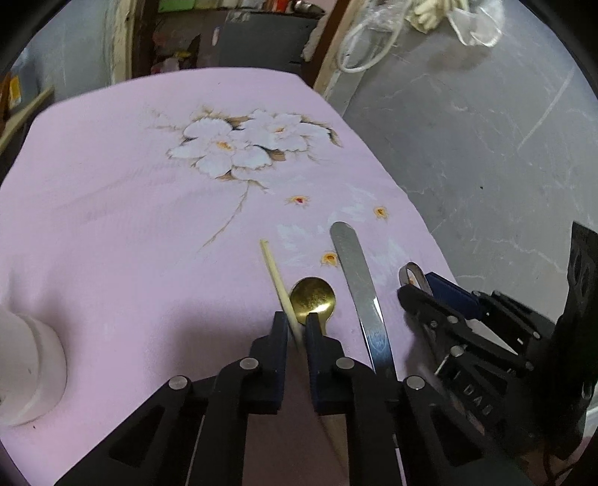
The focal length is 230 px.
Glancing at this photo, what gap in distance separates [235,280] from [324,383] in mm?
78

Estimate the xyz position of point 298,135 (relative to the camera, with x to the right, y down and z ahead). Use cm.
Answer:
(0.3, -13.3, 21.9)

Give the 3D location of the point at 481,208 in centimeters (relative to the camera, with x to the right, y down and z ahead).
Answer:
(49.2, -13.9, 44.7)

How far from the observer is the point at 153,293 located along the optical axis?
109 mm

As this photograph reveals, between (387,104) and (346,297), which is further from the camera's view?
(387,104)

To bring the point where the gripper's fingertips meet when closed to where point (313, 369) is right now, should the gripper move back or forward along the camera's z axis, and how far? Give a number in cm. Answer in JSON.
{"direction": "back", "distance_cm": 5.4}

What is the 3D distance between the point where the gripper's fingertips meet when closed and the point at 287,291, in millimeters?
18

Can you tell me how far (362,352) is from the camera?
0.414 feet

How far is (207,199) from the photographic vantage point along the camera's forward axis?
0.149 meters

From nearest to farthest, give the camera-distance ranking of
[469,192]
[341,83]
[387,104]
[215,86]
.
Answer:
[215,86] → [469,192] → [387,104] → [341,83]

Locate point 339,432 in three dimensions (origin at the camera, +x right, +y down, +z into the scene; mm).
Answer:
(24, 94, 99)

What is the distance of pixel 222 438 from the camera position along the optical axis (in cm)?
4.2

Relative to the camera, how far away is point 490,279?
461 millimetres

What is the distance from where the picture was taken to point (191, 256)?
126mm

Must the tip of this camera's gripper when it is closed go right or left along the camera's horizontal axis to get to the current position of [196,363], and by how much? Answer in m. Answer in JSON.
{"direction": "left", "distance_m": 0.050}

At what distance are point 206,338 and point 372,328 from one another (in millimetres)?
98

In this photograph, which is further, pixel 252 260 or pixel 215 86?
pixel 215 86

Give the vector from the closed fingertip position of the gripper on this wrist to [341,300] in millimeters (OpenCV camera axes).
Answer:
(29, -11, 9)

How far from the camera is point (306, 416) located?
101mm

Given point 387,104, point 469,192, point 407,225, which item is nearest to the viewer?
point 407,225

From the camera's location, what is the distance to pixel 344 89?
690 millimetres

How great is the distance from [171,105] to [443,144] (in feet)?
2.153

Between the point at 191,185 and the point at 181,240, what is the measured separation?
0.158 ft

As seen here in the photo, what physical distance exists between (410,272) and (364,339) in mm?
69

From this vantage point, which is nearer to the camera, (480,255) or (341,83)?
(480,255)

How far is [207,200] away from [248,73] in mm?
294

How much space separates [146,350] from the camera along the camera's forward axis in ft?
0.310
